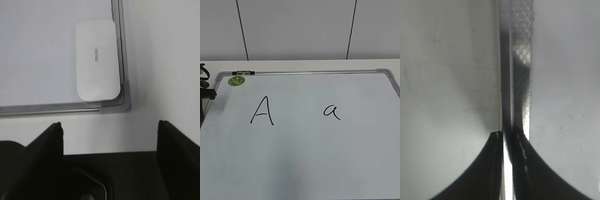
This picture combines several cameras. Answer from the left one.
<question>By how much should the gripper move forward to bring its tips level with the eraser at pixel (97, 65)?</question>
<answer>Roughly 20.5 cm.</answer>
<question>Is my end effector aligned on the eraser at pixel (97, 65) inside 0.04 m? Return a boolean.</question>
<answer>True</answer>
